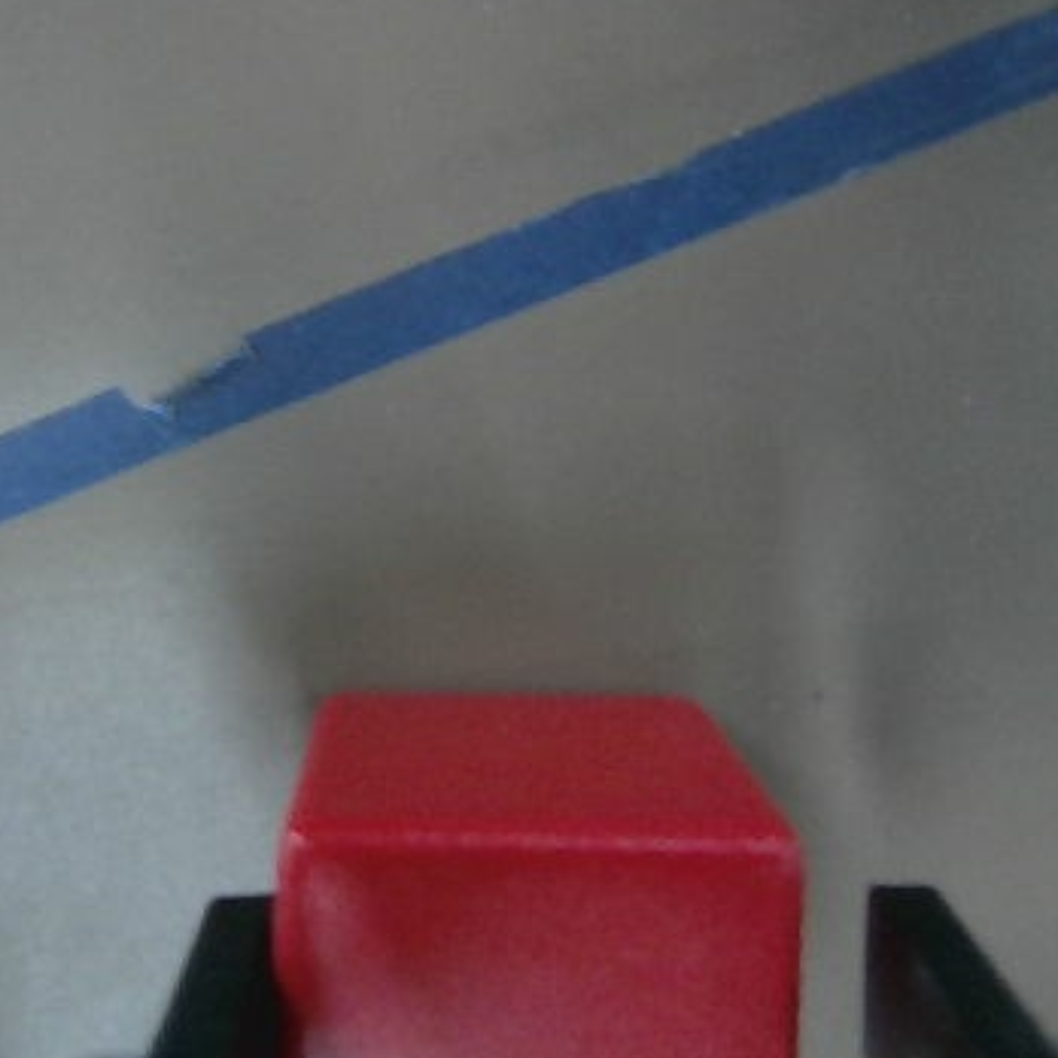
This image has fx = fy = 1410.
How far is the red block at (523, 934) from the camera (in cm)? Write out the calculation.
Physical size: about 4.8 cm
Endpoints: (278, 934), (798, 934)
Size in the image = 798 - 278 = 520 px
Depth = focal length * physical size / size in the image = 1410 * 4.8 / 520 = 13.0 cm
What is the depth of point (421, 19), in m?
0.170
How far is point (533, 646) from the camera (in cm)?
17.8
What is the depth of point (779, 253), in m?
0.174
